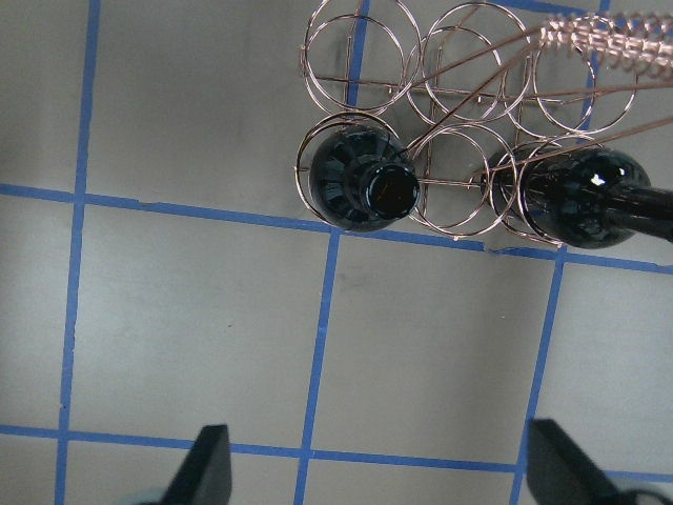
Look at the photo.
<question>How far from the camera would you say the point at (29, 488) is (meters)?</question>
<answer>0.491 meters.</answer>
<question>Please determine how far apart the point at (378, 98) and the point at (321, 102) are. Answer in meters.</question>
<answer>0.055 meters.</answer>
<question>In the actual world, the point at (279, 159) is how far from the point at (53, 168) (meters)?</question>
<answer>0.210 meters.</answer>
